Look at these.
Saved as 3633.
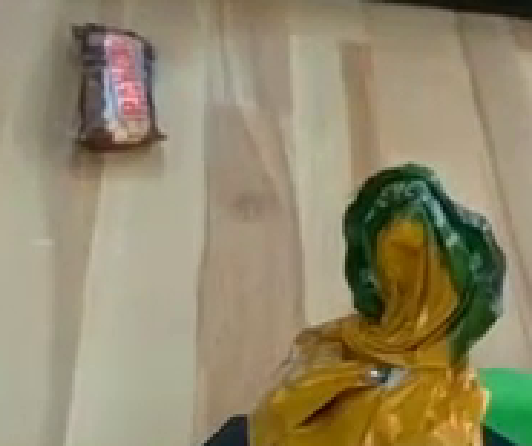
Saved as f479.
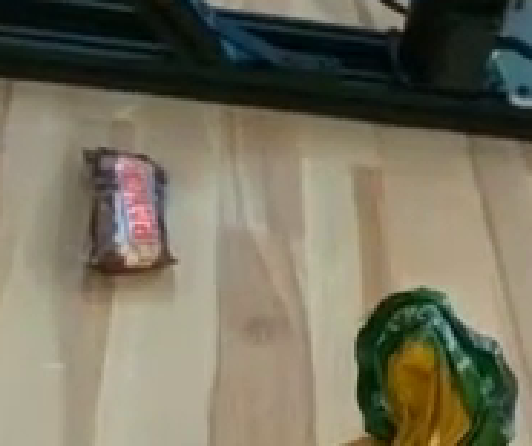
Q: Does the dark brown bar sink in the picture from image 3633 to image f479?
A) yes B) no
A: A)
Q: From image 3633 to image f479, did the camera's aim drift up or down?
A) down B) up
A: B)
